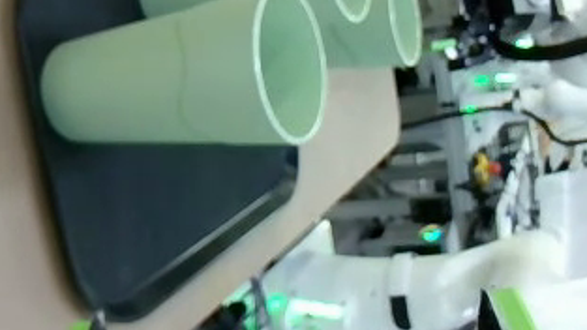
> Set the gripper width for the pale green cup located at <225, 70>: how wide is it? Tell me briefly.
Measured across, the pale green cup located at <225, 70> comes to 7.1 cm.
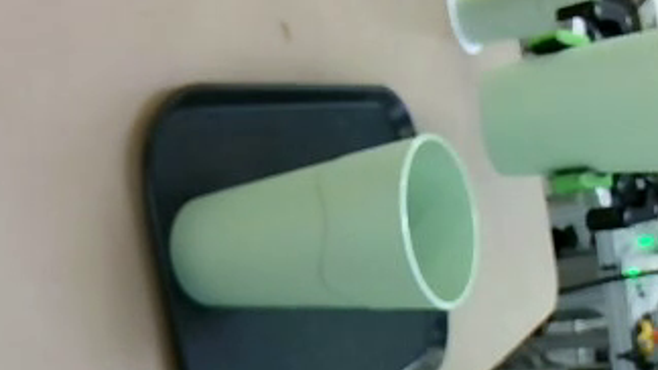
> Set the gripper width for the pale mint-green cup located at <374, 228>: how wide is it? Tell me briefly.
Measured across, the pale mint-green cup located at <374, 228> comes to 7.2 cm.
